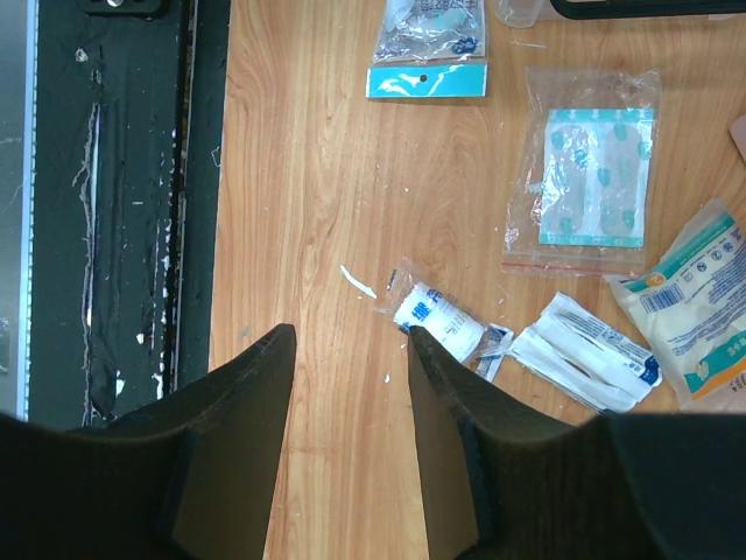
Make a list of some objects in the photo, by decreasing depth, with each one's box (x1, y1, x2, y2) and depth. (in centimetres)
clear plastic zip bag: [502, 69, 662, 275], 29.6 cm
white teal plastic package: [366, 0, 487, 98], 29.5 cm
white paper packet: [508, 293, 661, 412], 29.4 cm
clear plastic zip bag: [373, 0, 486, 63], 29.3 cm
white teal plastic package: [607, 200, 746, 413], 26.3 cm

